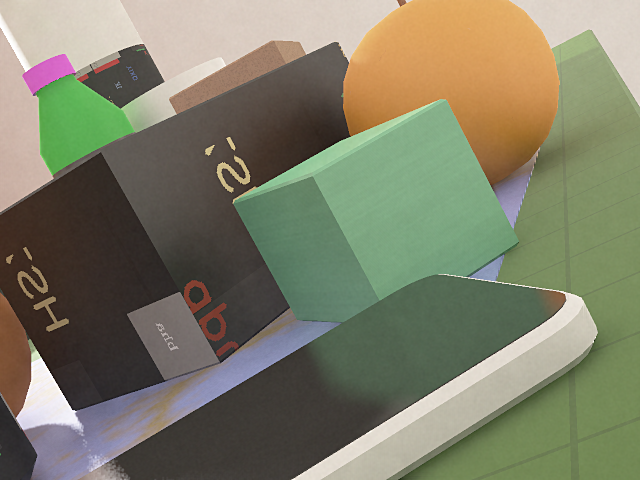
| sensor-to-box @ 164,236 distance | 279mm |
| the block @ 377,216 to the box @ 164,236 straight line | 83mm |
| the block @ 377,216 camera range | 220mm |
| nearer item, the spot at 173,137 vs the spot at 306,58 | the spot at 173,137 |
